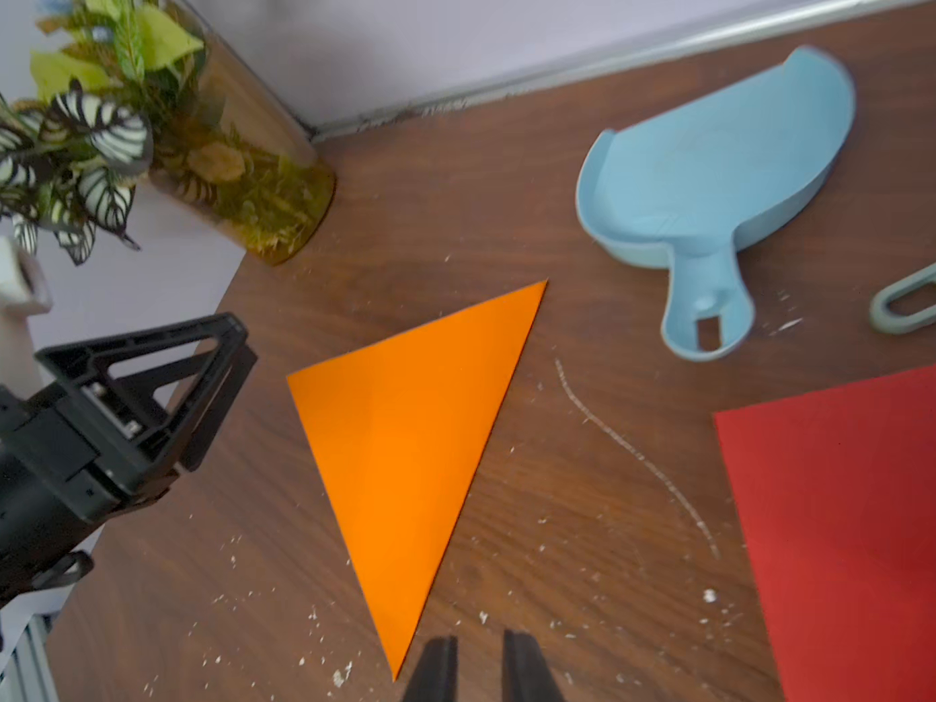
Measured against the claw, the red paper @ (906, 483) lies right.
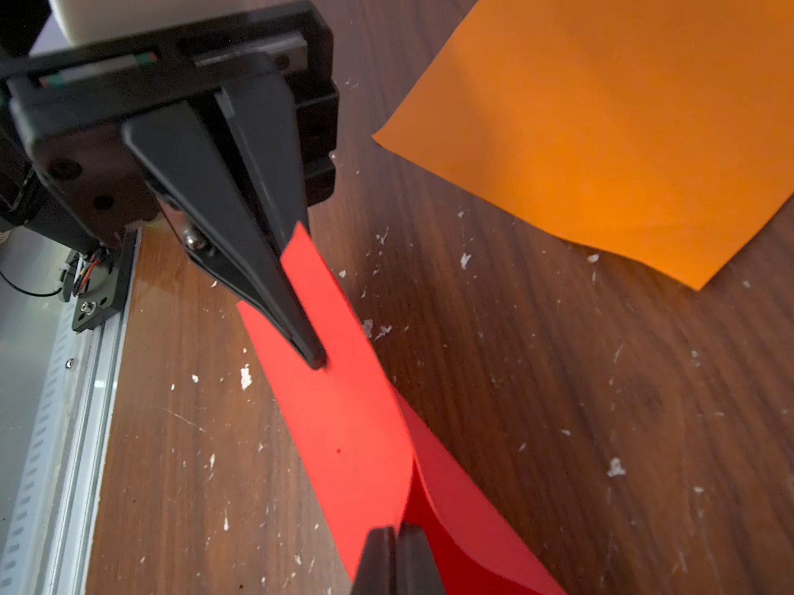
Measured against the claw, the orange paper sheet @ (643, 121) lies right.
